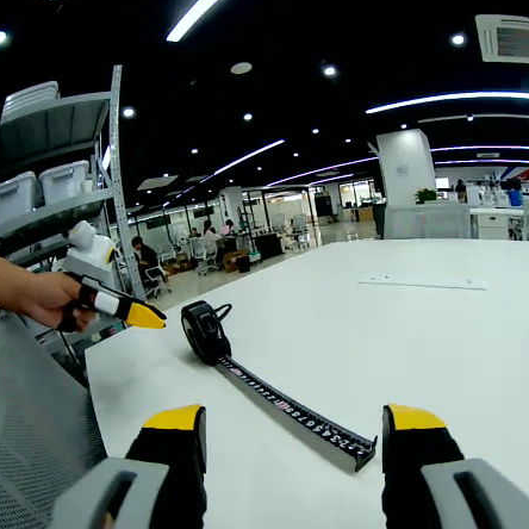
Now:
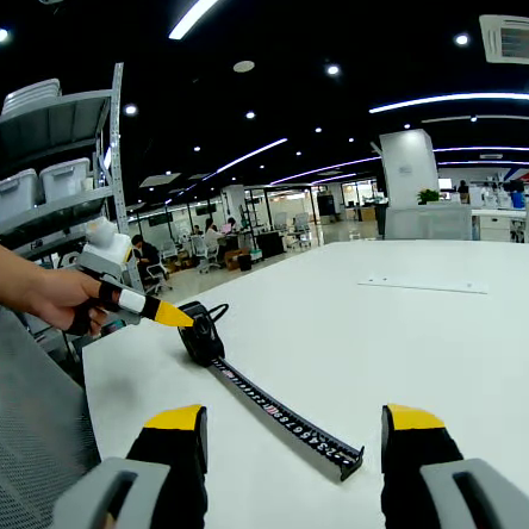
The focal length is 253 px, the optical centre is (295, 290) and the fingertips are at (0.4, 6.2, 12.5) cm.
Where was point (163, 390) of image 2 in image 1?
[169, 389]
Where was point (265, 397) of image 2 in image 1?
[275, 393]
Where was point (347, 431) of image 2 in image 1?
[358, 424]
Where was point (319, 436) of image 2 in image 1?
[332, 429]
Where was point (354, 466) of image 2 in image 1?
[368, 456]
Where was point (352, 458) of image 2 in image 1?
[366, 448]
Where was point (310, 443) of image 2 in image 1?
[323, 436]
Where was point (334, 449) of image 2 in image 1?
[347, 441]
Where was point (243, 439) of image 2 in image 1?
[251, 435]
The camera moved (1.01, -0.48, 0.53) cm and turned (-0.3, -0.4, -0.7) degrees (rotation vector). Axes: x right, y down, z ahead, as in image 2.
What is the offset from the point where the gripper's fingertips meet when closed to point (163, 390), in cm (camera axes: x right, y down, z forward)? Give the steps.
In image 1: (169, 389)
Lens distortion: too large to triangulate
Depth by eye ≈ 28.9 cm
Right of the camera ≈ -17.8 cm
Down from the camera ≈ 13.5 cm
Offset = (right, down, depth) − fingertips = (-17.8, 13.5, 28.9) − (0.4, 6.2, 12.5) = (-18.2, 7.3, 16.4) cm
Between the fingers? no
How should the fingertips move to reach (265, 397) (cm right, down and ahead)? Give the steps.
In image 1: (275, 393)
Lens distortion: too large to triangulate
Depth by eye ≈ 24.6 cm
Right of the camera ≈ -3.2 cm
Down from the camera ≈ 11.2 cm
Offset = (right, down, depth) − fingertips = (-3.2, 11.2, 24.6) − (0.4, 6.2, 12.5) = (-3.6, 5.0, 12.1) cm
Between the fingers? no
